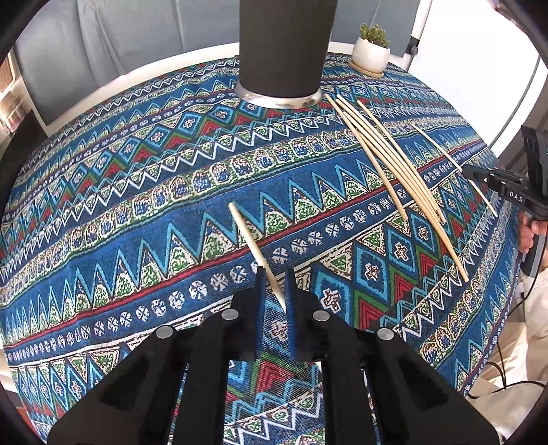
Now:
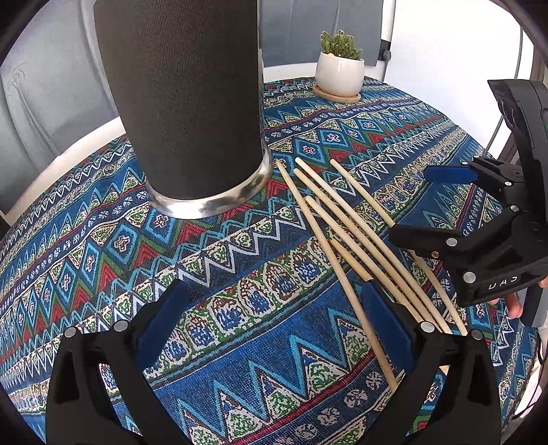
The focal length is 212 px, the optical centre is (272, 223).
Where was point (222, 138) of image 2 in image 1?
[306, 67]
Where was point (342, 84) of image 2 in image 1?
[371, 63]
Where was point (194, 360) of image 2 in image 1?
[278, 167]
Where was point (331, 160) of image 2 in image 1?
[358, 101]
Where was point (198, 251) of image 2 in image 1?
[281, 121]
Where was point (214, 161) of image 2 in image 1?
[298, 78]
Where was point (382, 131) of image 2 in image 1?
[394, 98]
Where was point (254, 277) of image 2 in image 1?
[315, 136]
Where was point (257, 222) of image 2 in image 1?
[315, 116]
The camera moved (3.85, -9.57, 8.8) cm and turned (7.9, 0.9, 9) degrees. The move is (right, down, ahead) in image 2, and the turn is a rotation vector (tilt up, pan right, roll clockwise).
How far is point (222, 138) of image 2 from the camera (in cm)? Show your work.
In image 1: (306, 67)
Lens distortion: too large to triangulate
Depth by eye ≈ 11.5 cm
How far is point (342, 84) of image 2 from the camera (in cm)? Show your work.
In image 1: (371, 63)
Lens distortion: too large to triangulate
Depth by eye ≈ 25.6 cm
